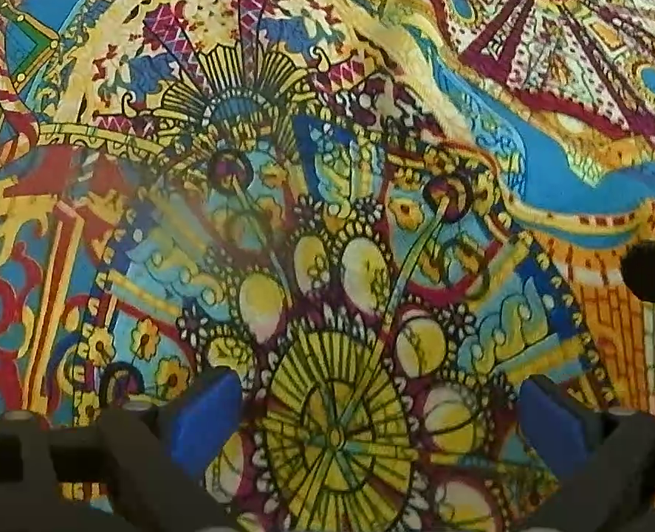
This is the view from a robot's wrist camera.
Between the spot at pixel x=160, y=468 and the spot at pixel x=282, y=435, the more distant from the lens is the spot at pixel x=282, y=435.
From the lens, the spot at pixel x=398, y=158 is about 20.2 cm away.
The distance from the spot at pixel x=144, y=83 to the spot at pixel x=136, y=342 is 11.9 cm.
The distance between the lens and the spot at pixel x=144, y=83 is 22.7 cm.
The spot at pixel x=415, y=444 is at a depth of 15.8 cm.
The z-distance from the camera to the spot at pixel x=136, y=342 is 17.4 cm.
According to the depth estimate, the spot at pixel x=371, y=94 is 21.8 cm from the camera.
